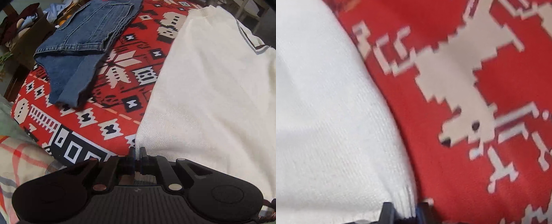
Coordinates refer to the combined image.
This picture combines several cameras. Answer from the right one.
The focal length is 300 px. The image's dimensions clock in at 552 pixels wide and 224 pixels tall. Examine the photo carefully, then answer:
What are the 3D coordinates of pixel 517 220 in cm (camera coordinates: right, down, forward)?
(6.4, 6.5, 16.3)

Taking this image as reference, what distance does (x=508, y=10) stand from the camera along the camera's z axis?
0.222 m

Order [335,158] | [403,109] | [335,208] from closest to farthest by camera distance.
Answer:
[335,208] < [335,158] < [403,109]

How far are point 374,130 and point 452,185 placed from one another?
0.059 meters

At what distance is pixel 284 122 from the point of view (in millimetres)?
197

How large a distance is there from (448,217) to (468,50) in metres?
0.118

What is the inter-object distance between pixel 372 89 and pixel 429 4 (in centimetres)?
9.1

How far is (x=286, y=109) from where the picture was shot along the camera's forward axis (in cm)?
20.1

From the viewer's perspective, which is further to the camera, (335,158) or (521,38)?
(521,38)

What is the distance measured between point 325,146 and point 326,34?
0.092m

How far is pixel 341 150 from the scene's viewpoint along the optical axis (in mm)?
181

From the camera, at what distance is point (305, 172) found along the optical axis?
16.9cm

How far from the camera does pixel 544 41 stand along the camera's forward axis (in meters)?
0.208

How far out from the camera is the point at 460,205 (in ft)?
0.560

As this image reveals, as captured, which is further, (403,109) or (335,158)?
(403,109)

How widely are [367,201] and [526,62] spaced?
0.145m

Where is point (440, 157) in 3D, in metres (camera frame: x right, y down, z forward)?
(0.017, 0.028, 0.184)

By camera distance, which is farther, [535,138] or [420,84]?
[420,84]

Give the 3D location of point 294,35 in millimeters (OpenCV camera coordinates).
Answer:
(-99, -65, 226)

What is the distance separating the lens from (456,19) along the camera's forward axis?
8.78 inches

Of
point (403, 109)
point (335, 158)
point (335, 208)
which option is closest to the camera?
point (335, 208)

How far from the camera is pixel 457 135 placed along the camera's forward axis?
7.40 inches

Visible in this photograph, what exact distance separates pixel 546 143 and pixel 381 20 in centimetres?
15.6
